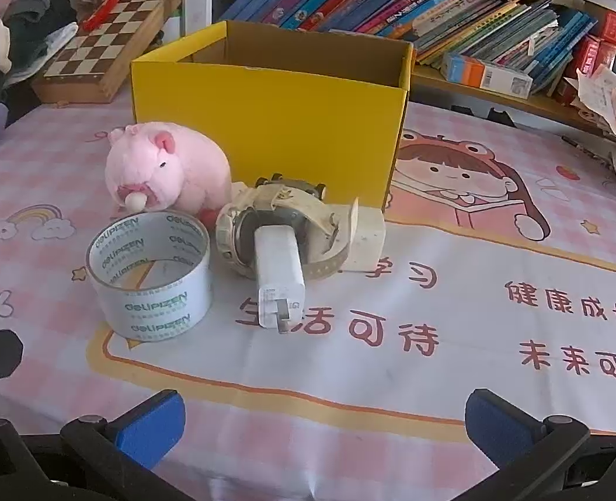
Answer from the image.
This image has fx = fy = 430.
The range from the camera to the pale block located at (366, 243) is 12 inches.
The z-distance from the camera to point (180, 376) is 9 inches.
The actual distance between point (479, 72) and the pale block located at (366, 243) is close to 19 inches.
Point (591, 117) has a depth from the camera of 20 inches.
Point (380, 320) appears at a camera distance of 11 inches.
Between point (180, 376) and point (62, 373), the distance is 3 inches.
